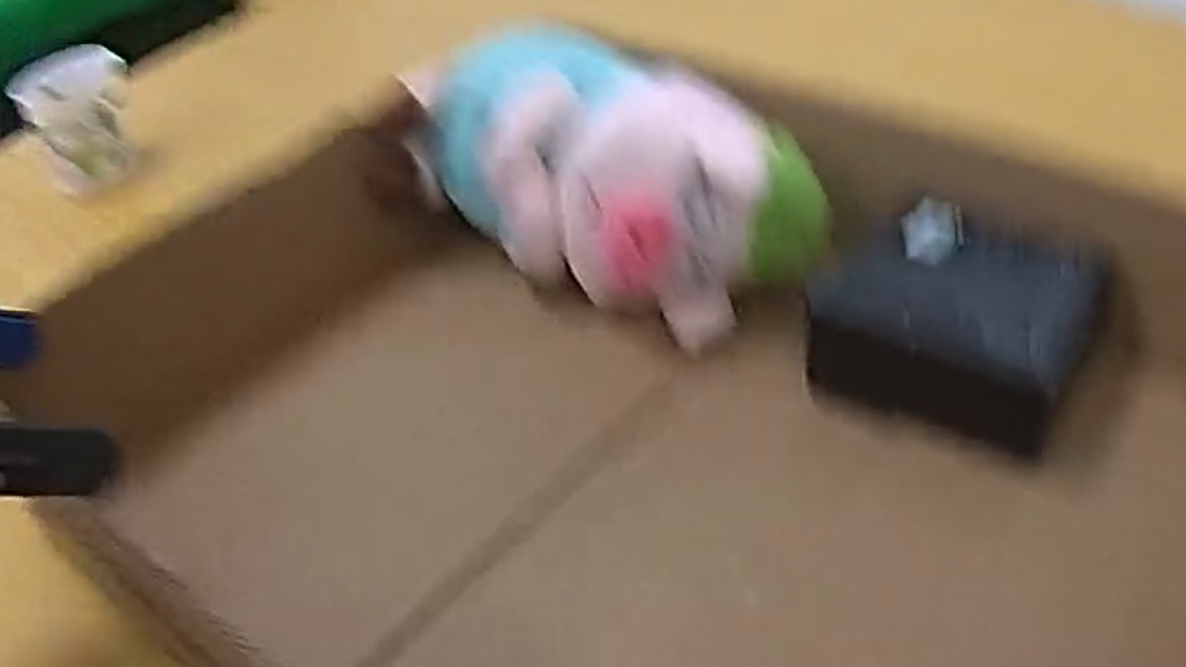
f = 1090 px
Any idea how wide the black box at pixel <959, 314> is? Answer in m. Just about 0.11 m.
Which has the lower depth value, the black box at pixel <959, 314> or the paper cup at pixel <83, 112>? The nearer one is the black box.
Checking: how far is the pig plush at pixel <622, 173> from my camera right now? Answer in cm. Roughly 41 cm from the viewpoint.
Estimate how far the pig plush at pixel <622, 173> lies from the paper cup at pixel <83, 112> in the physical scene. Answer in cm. That's roughly 36 cm.
